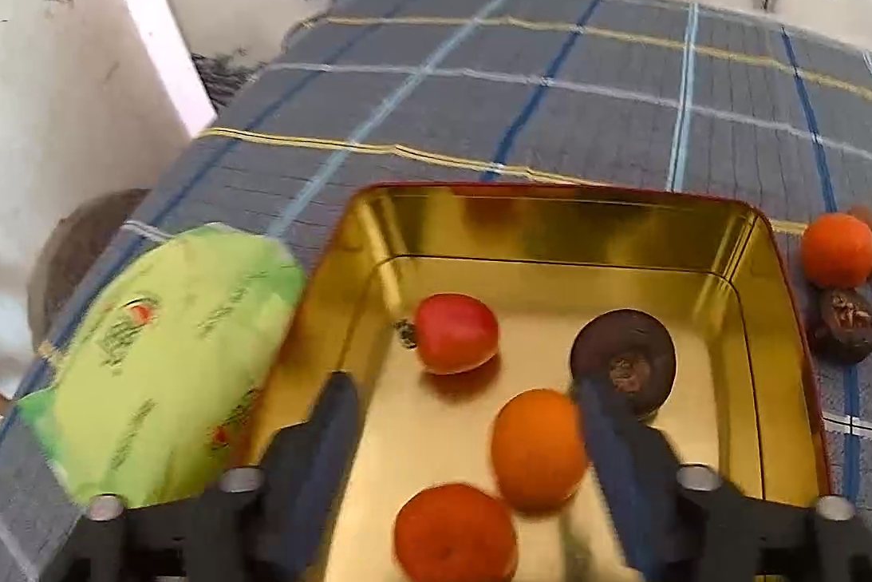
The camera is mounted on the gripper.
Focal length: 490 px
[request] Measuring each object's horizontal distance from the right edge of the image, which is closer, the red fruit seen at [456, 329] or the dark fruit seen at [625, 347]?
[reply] the dark fruit
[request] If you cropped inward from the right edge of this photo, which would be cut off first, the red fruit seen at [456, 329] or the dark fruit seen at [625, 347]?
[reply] the dark fruit
